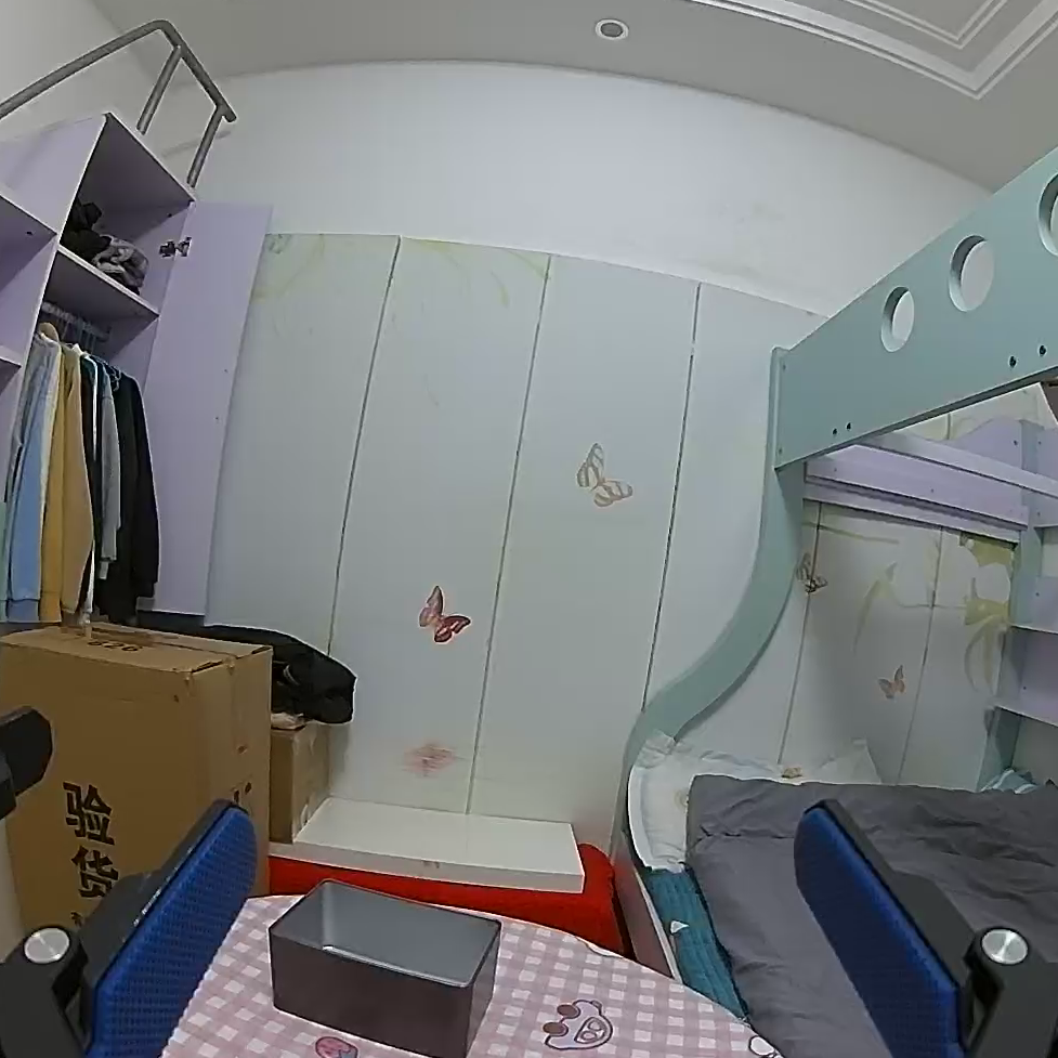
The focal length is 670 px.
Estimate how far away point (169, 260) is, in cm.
141.5
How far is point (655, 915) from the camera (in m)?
1.16
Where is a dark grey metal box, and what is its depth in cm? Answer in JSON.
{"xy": [365, 964], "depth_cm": 36.9}
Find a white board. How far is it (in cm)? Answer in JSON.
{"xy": [582, 577], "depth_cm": 159.0}
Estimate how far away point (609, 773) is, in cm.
162.4
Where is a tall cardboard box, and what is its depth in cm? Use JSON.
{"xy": [160, 725], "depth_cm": 88.3}
